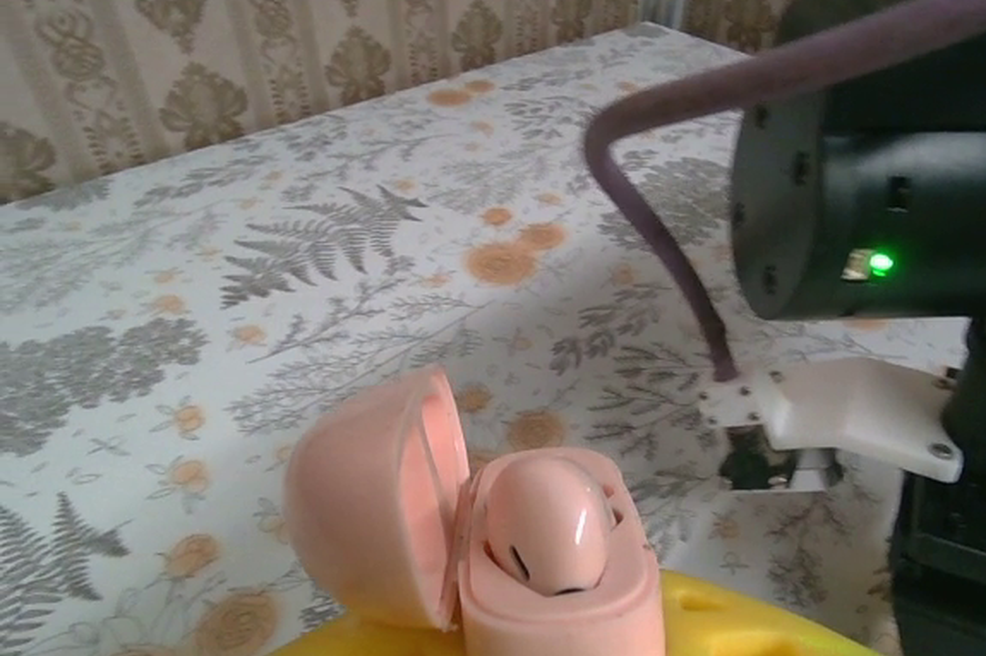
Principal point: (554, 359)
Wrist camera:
Q1. Hey, could you tell me where the earbud sits relative to the gripper camera? Give me x, y, z in cm, with the axes defined as x right, y down, z forward.
A1. [0.0, 1.5, 6.3]

